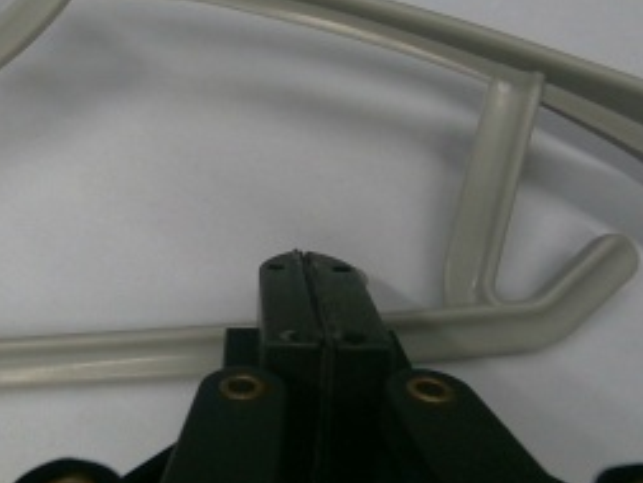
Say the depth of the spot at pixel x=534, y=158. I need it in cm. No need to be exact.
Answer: Approximately 14 centimetres
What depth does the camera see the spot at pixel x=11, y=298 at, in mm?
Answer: Approximately 116 millimetres
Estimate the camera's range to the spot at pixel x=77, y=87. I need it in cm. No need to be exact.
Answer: Approximately 14 centimetres
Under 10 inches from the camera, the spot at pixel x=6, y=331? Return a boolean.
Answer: True
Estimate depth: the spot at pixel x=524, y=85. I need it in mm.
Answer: Approximately 112 millimetres
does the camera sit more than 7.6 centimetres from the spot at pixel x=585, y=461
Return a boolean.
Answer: True
